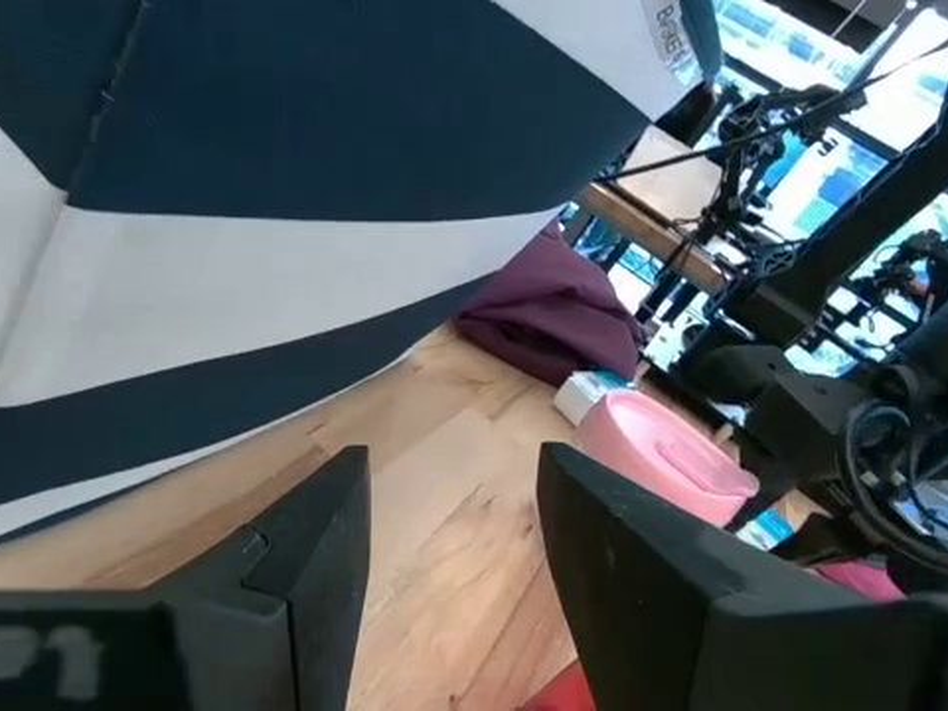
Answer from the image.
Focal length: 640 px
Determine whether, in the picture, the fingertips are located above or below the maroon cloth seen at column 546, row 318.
Below.
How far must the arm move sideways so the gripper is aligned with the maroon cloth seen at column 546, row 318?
108 mm to the right.
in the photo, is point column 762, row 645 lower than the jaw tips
Yes.
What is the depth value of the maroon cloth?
538 mm.
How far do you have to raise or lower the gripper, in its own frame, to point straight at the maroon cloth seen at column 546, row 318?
94 mm down.
